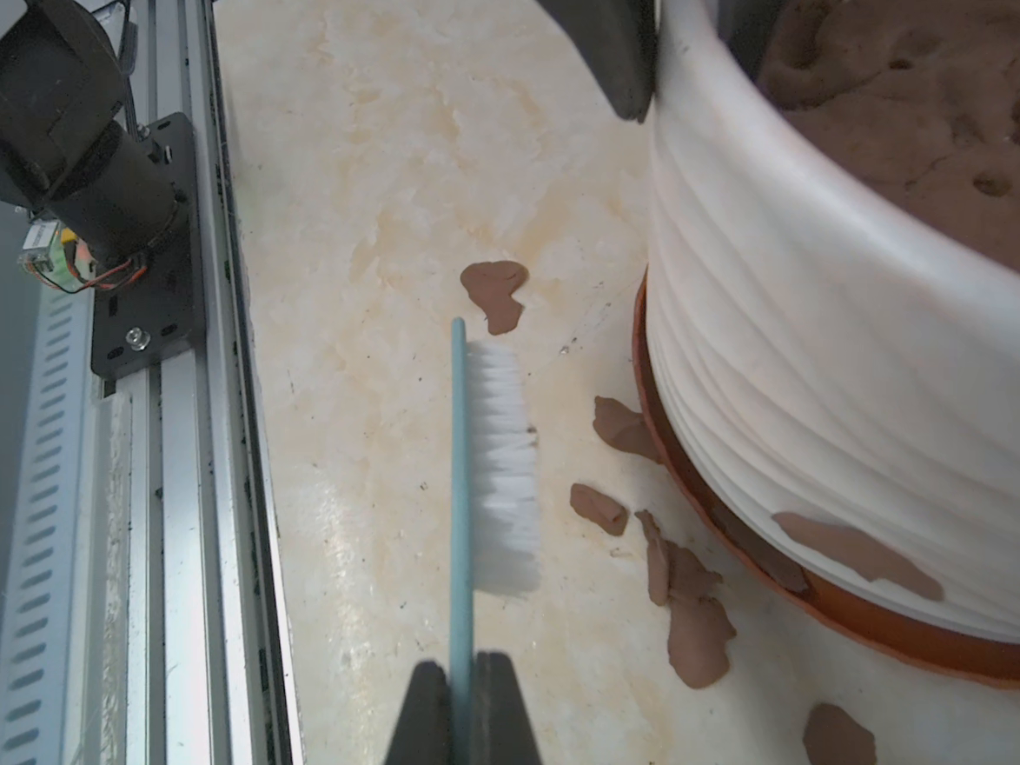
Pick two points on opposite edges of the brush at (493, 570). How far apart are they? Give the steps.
Actual size ~ 1.5 cm
Endpoints: (451, 570), (538, 571)
Size in pixels = sqrt((538 - 451)**2 + (571 - 570)**2) = 87 px
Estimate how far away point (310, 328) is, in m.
0.327
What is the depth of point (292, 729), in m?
0.237
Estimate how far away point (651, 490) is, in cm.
24.0
